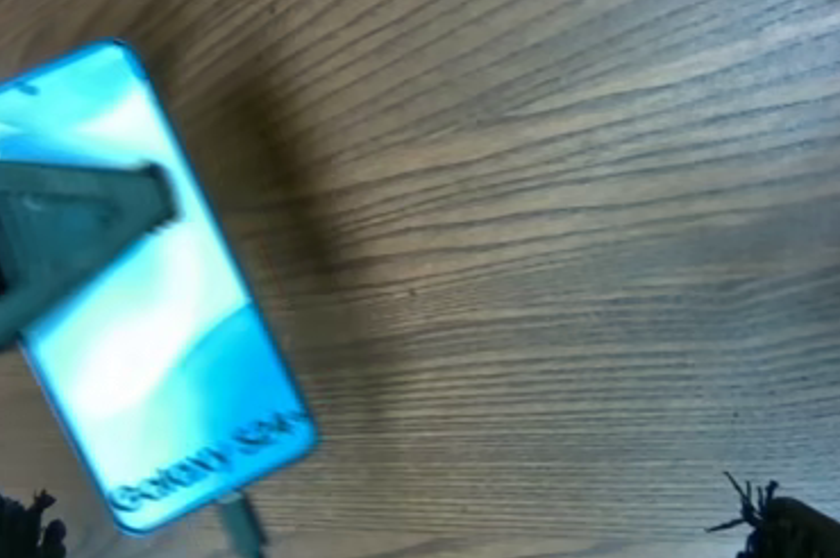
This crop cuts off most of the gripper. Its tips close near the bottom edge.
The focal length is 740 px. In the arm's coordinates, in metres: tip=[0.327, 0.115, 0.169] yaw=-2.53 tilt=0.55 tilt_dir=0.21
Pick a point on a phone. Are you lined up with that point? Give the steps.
Phone: pixel (160, 368)
Spot straight below the gripper: (665, 267)
Gap right in the picture: about -0.143 m
Gap up in the picture: about -0.034 m
Picture right, in the arm's axes = (cos(yaw), sin(yaw)) = (cos(-2.53), sin(-2.53)) = (-0.819, -0.574)
Picture up, in the arm's axes = (-sin(yaw), cos(yaw)) = (0.574, -0.819)
Move = gap right * picture right + gap up * picture up = -0.143 * (-0.819, -0.574) + (-0.034) * (0.574, -0.819) = (0.098, 0.110) m
Goal = tip + move = (0.327, 0.115) + (0.098, 0.110) = (0.425, 0.225) m
Distance to move = sqrt(0.098^2 + 0.110^2) = 0.147 m
Lined up (within 0.02 m)? 0.147 >= 0.02, so no
